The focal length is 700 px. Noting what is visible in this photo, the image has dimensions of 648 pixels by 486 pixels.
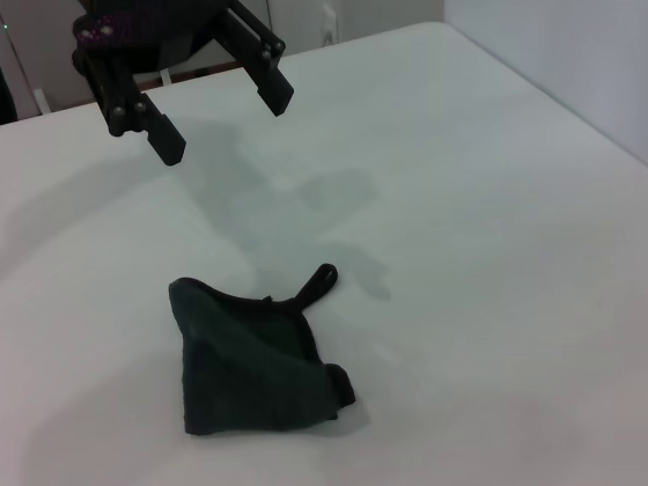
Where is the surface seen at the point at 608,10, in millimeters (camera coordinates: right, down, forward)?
(226, -185, 563)

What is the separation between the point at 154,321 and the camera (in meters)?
0.477

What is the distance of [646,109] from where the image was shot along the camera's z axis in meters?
0.556

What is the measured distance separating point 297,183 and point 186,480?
10.82 inches

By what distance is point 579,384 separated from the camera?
0.418 m

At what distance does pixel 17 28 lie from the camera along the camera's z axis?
1964mm

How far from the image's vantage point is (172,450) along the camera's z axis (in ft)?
1.313

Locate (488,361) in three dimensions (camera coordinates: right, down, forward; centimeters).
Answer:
(10.2, 7.3, 43.4)

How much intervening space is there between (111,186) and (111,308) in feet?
0.483

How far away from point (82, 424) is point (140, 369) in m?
0.047

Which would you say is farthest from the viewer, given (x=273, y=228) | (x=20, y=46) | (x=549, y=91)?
(x=20, y=46)

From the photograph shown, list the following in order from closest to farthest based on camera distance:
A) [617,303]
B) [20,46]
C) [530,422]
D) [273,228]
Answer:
[530,422] < [617,303] < [273,228] < [20,46]

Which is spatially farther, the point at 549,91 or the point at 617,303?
the point at 549,91

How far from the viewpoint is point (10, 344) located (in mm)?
469

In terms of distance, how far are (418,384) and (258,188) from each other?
0.776ft

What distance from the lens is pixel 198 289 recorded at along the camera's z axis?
0.454 meters

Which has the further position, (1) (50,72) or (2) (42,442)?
(1) (50,72)

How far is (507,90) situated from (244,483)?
18.22 inches

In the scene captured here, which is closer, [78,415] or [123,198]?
[78,415]

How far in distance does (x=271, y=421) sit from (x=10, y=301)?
22.5 centimetres

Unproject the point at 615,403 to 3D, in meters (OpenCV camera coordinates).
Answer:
(0.167, 0.092, 0.406)

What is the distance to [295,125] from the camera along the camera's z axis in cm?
65.7

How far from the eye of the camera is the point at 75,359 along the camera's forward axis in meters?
0.456
